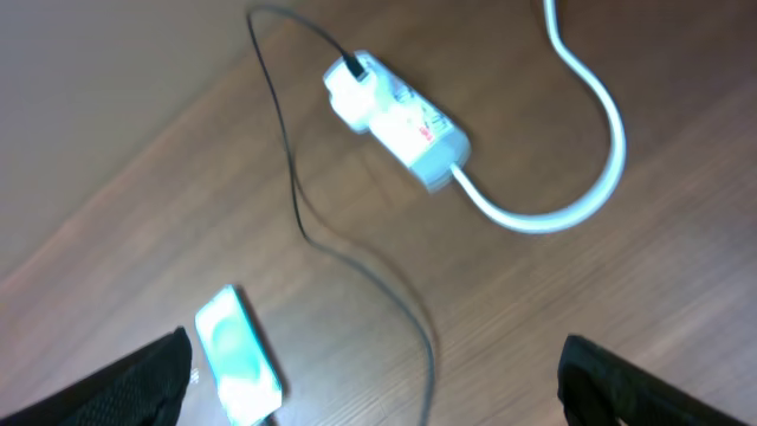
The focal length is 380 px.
Query: If I wanted my jaws lined up with the phone, how far would I slide sideways? Roughly is fine.
Result: Left by 14 centimeters.
Query: In the direction the gripper is pointing, how far off is the phone? Roughly is fine.
Result: 22 centimeters.
Query: how far is the phone off the gripper line vertically in the hand cam
Roughly is fine.
Result: Down by 27 centimeters.
